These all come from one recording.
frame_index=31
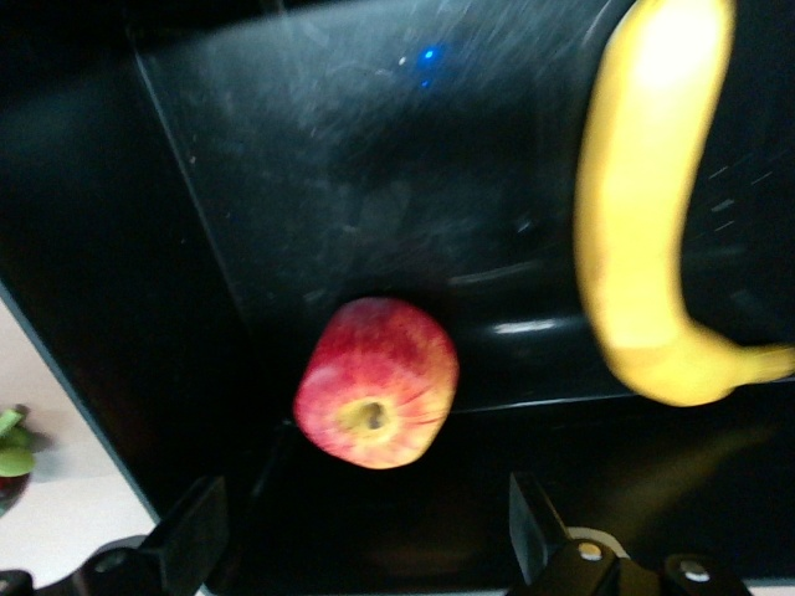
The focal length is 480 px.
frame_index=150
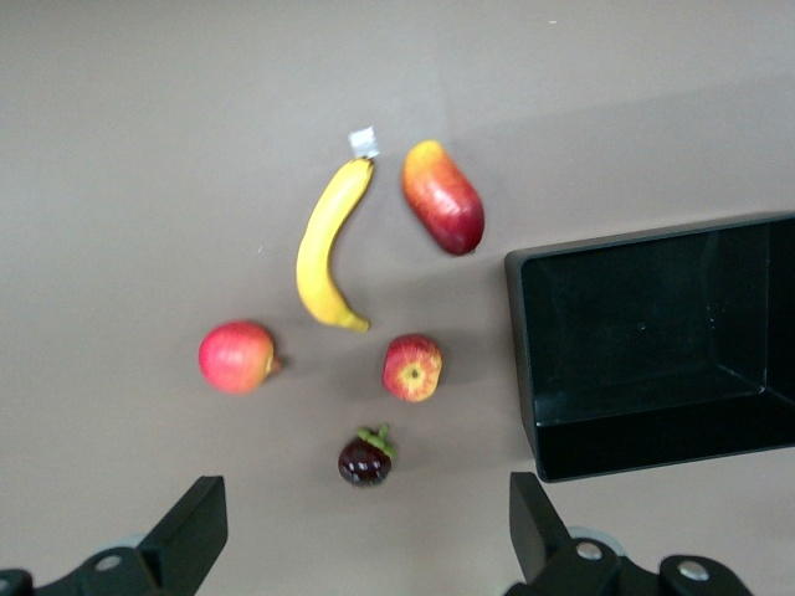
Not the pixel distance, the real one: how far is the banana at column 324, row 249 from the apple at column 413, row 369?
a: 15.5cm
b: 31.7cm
a
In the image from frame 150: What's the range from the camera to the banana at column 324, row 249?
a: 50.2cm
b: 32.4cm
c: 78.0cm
a
